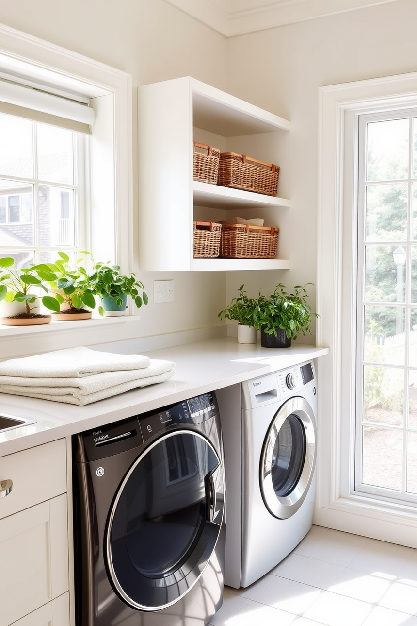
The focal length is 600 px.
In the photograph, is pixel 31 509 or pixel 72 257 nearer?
pixel 31 509

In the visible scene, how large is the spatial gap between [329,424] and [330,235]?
90cm

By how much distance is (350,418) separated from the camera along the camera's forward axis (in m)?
2.88

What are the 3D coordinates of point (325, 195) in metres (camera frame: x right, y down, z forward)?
(0.55, -0.55, 2.81)

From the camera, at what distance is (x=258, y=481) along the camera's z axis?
230 centimetres

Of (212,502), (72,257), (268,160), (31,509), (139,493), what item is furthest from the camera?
(268,160)

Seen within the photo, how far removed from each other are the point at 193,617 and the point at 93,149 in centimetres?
179

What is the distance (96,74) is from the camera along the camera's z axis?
2.26m

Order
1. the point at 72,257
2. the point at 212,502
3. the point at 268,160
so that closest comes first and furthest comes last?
the point at 212,502, the point at 72,257, the point at 268,160

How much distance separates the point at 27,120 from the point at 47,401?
1.08 m

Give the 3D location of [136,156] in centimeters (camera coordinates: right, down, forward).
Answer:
(-30, -65, 248)

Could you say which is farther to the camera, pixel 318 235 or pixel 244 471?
pixel 318 235

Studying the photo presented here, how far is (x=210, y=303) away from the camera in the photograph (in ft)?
10.1

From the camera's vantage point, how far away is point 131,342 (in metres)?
2.53

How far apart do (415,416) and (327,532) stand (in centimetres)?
69

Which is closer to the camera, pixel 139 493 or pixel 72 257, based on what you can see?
pixel 139 493

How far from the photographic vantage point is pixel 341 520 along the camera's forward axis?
9.31 ft

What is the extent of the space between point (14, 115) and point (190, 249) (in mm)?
792

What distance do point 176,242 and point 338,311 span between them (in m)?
0.92

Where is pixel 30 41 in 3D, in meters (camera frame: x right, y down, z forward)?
(-0.59, -0.91, 1.99)

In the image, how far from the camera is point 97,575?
154cm

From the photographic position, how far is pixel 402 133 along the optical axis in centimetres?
269

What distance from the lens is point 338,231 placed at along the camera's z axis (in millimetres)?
2807
